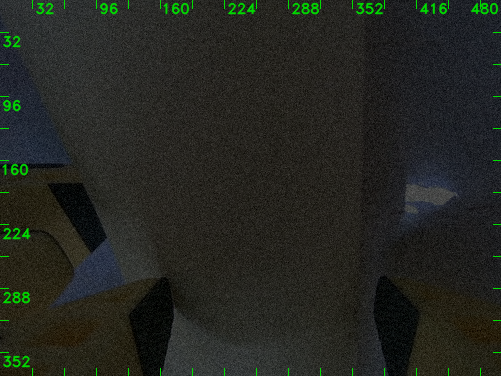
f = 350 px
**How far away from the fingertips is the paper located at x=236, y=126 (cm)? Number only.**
4.7

